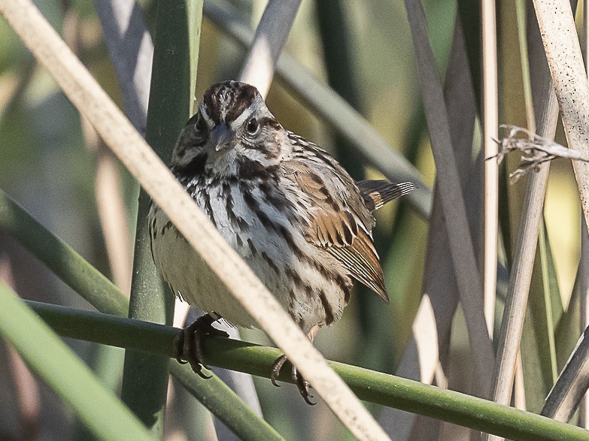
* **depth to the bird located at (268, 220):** 39.5 centimeters
